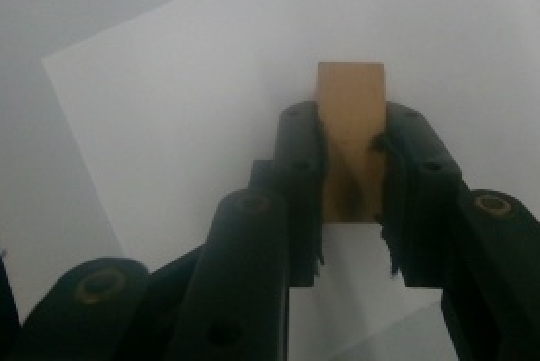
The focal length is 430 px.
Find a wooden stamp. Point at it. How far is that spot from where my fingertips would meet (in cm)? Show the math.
Where the fingertips would meet: at (346, 151), depth ≈ 11.2 cm
Wooden stamp: at (349, 135), depth ≈ 9.2 cm
Forward = object depth - fingertip depth = 9.2 - 11.2 = -2.0 cm
Right of the fingertips ≈ -0.1 cm
Down from the fingertips ≈ -0.5 cm
Straight-line distance = √(forward² + right² + down²) = √((-2.0)² + (-0.1)² + (-0.5)²) = 2.1 cm
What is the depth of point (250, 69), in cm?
11.7
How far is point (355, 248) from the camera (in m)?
0.112
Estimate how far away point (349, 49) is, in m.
0.119
